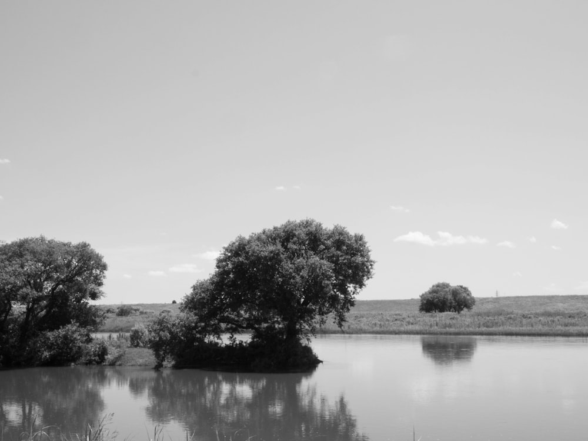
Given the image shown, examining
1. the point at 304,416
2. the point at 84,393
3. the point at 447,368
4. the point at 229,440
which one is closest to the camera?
the point at 229,440

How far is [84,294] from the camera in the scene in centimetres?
3897

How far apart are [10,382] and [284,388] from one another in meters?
16.5

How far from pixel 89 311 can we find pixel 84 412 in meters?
16.7

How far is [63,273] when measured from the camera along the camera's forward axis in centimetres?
3747

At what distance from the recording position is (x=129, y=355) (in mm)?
40250

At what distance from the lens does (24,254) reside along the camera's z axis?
37094mm

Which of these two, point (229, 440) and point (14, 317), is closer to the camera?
point (229, 440)

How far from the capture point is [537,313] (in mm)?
77875

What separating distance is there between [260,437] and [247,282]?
1793 centimetres

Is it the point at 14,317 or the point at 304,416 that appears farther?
the point at 14,317

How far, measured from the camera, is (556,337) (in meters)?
54.8

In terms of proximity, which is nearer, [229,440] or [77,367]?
[229,440]

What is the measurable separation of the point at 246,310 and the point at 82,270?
1236 cm

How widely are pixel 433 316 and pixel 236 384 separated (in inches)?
2142

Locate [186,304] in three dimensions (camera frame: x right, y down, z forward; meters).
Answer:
(-7.62, 5.95, 38.03)

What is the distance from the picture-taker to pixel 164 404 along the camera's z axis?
2522 centimetres

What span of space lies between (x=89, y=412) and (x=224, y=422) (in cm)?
704

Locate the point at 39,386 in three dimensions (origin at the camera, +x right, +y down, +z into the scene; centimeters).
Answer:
(-1465, 953, 3083)

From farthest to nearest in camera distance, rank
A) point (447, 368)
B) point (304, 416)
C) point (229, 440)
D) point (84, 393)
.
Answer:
point (447, 368) > point (84, 393) > point (304, 416) > point (229, 440)

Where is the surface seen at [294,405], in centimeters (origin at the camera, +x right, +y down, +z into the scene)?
(1, 847, 2452)

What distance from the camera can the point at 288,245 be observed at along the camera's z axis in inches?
1459

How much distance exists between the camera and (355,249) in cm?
3819
